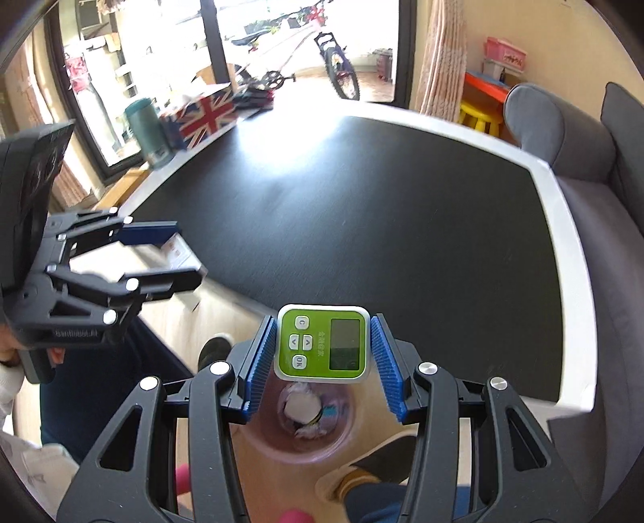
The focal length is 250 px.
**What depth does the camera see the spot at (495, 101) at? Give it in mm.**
1068 mm

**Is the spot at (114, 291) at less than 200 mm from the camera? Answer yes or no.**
yes

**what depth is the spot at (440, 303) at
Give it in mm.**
211 mm

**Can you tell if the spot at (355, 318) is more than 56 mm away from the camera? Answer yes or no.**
yes

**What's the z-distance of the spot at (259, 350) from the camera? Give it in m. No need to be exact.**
0.09 m

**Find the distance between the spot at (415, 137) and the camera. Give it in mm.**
398 mm

